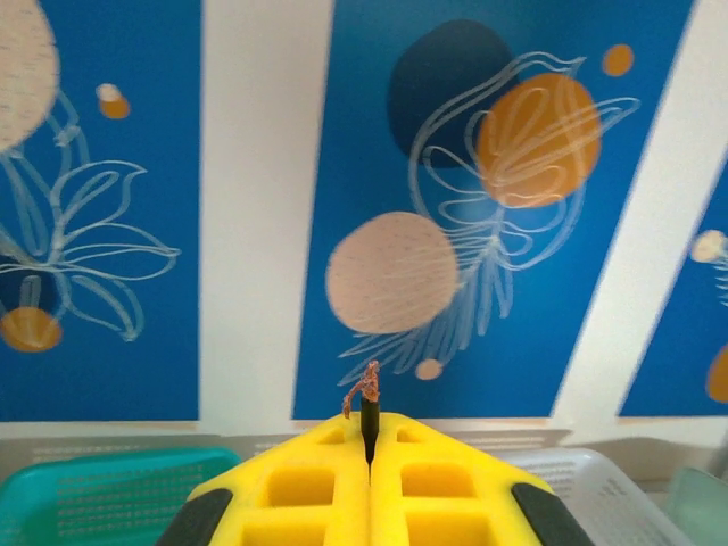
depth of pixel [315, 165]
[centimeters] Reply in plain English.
The z-distance from the camera to pixel [315, 165] is 50.4cm.

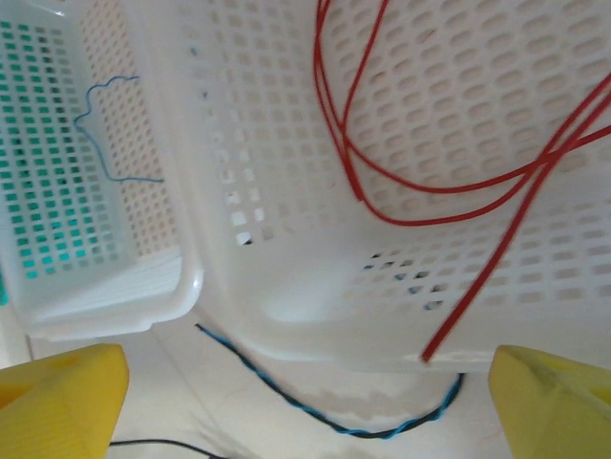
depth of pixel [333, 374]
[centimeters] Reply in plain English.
The z-distance from the camera to pixel [333, 374] is 27.2cm.

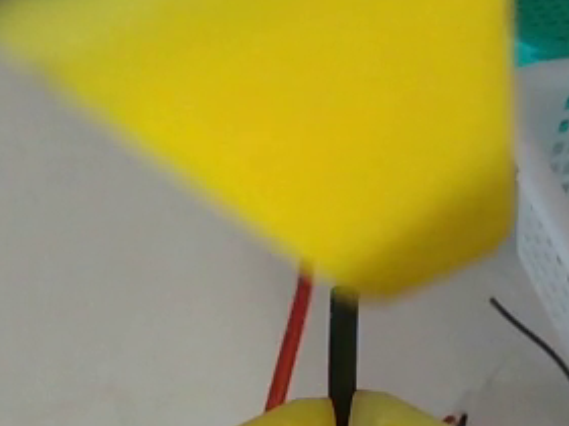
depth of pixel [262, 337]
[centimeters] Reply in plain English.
The z-distance from the camera to pixel [262, 337] is 39.1cm.

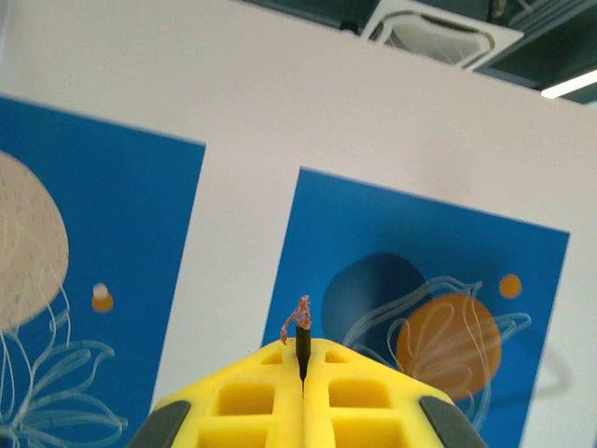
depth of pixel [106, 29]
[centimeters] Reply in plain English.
The z-distance from the camera to pixel [106, 29] is 44.0cm.

